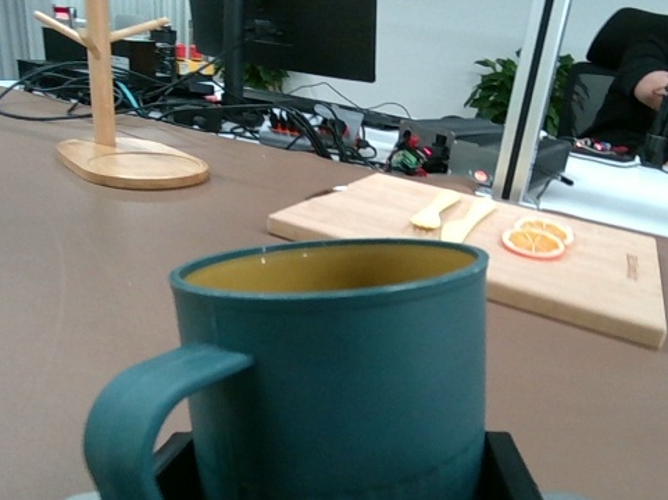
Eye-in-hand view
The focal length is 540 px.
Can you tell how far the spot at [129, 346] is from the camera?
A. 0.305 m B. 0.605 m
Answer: A.
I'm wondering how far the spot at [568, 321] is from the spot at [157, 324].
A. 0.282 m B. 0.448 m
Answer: A.
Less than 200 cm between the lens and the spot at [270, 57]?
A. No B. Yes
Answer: B.
